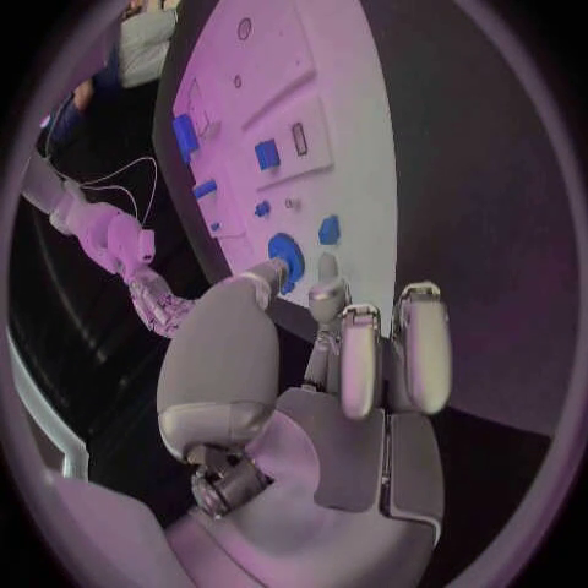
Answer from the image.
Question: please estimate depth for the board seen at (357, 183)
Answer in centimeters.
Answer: 12.4 cm

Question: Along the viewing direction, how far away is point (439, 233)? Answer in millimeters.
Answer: 101 mm

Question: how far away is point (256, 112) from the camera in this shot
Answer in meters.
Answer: 0.129 m

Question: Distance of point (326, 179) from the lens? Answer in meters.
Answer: 0.140 m

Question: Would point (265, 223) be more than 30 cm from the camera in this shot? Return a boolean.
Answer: False

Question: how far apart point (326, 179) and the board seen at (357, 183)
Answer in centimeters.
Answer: 3.0 cm

